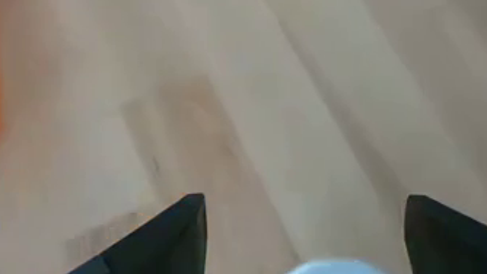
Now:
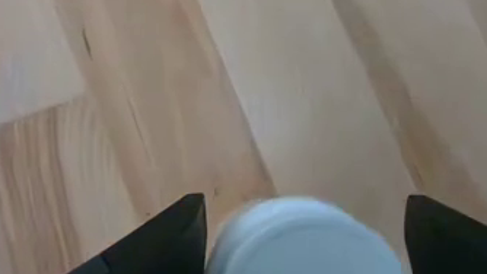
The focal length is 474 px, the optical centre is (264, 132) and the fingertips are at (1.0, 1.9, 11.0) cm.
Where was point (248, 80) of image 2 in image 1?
[278, 186]
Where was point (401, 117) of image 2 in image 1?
[396, 206]
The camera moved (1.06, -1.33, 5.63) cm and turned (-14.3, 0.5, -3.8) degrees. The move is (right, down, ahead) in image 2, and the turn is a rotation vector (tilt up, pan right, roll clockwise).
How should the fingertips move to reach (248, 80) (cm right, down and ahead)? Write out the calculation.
In image 1: (278, 186)
Lens distortion: small
Without the rotation = (278, 186) rotated by (14.3, -0.5, 3.8) degrees = (274, 68)
Shift in x = 274 - 248 = 26 px
Pixels from centre = 274 - 264 = 10 px
Depth = (focal length × move right - pixels from centre × move ahead) / shift = (474 × 1.06 - 10 × 5.63) / 26 = (502.44 - 56.3) / 26 = 446.14 / 26 = 17.2 cm
Right of the camera = (x - centre x) × depth / focal length = (248 - 264) × 17.2 / 474 = -0.6 cm
Down from the camera = (y - centre y) × depth / focal length = (80 - 132) × 17.2 / 474 = -1.9 cm
Offset = (right, down, depth) - fingertips = (-0.6, -1.9, 17.2) - (1.0, 1.9, 11.0) = (-1.6, -3.8, 6.2) cm
Between the fingers? no
